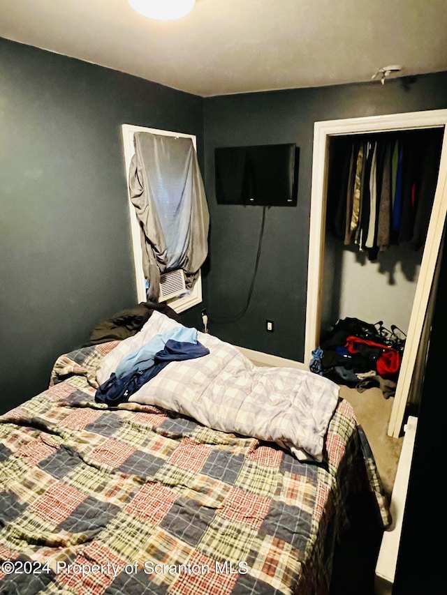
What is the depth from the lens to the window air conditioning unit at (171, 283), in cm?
316.4
